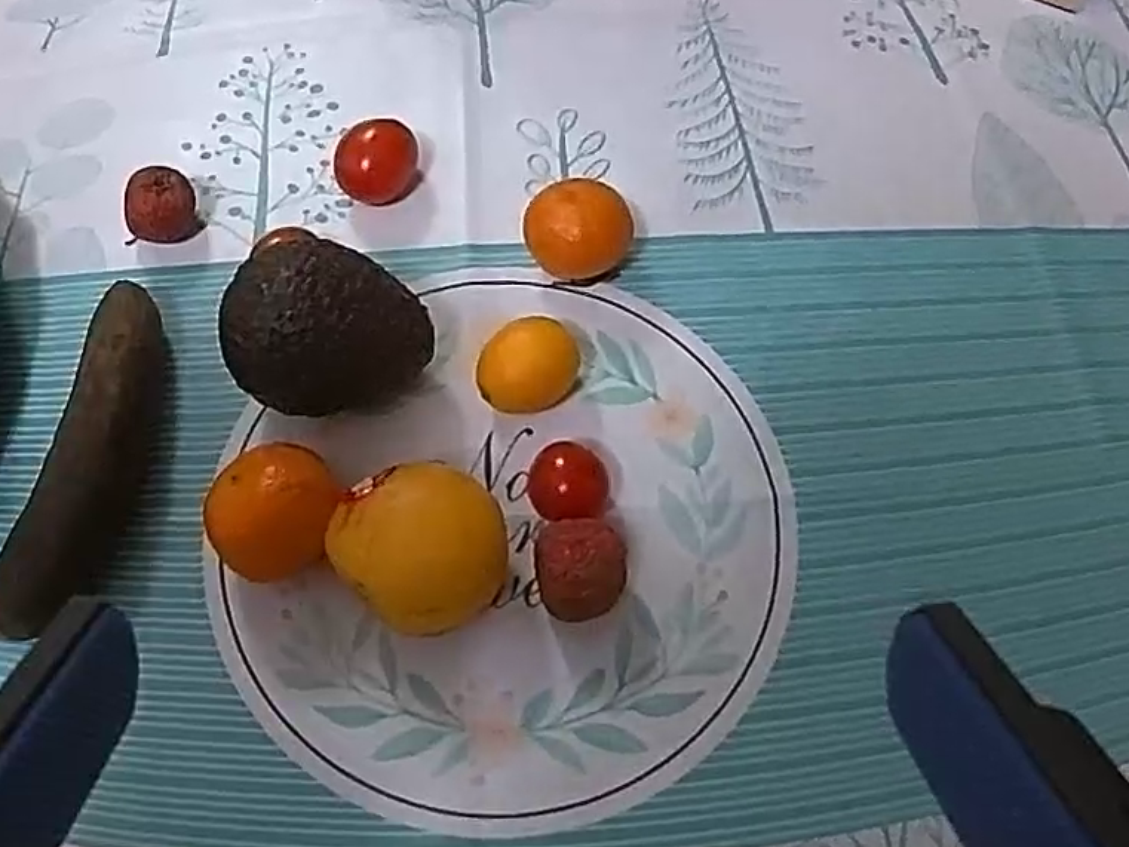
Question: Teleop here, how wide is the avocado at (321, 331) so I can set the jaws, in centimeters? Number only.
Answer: 6.7

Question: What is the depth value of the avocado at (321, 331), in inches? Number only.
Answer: 11.0

